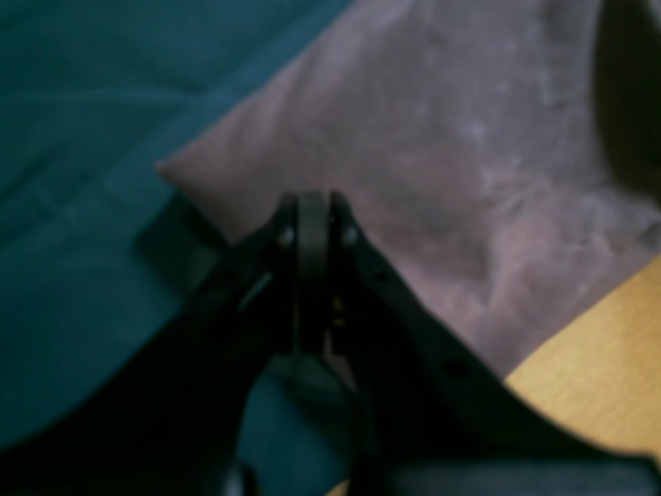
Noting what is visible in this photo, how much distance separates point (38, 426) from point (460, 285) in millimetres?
179

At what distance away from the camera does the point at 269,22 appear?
136mm

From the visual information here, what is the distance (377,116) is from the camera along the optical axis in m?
0.142

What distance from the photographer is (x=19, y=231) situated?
0.132m

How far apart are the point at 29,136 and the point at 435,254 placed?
0.521ft

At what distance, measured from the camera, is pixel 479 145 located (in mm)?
151

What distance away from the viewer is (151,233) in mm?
139

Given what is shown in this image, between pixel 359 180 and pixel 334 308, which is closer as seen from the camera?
pixel 334 308

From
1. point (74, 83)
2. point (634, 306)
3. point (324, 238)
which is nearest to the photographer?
point (324, 238)

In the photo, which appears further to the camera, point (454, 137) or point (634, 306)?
point (634, 306)

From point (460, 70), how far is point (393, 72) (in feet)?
0.089

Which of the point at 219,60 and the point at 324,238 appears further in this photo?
the point at 219,60

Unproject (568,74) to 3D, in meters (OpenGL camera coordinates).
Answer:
(0.095, 0.070, -0.154)

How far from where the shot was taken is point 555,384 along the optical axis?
102.6cm

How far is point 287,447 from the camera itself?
0.155 meters

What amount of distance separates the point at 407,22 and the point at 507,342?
0.440 feet

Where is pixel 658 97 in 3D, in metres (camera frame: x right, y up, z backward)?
(0.136, 0.062, -0.160)

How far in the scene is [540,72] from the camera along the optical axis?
153 mm

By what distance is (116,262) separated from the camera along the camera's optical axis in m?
0.138

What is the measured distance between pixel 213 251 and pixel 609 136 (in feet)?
0.554

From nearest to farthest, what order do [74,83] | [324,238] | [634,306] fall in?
[324,238] < [74,83] < [634,306]

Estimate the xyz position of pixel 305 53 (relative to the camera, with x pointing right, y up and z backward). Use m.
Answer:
(-0.009, 0.072, -0.138)

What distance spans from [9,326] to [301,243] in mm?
124
